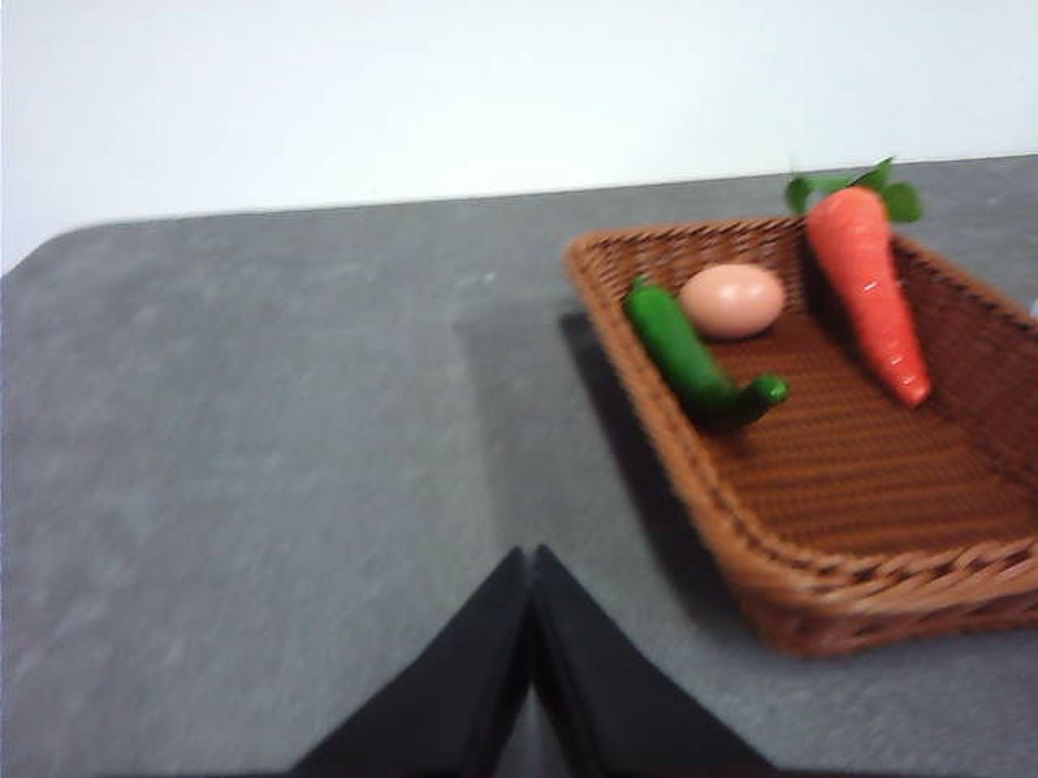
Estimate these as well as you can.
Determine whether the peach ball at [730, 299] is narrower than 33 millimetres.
No.
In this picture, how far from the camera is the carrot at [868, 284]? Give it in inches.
15.5 inches.
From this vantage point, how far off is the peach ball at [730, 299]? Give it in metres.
0.410 metres.
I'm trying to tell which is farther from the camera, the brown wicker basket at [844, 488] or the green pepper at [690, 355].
The green pepper.
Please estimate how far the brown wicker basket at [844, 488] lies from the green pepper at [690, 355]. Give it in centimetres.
9.5 centimetres.
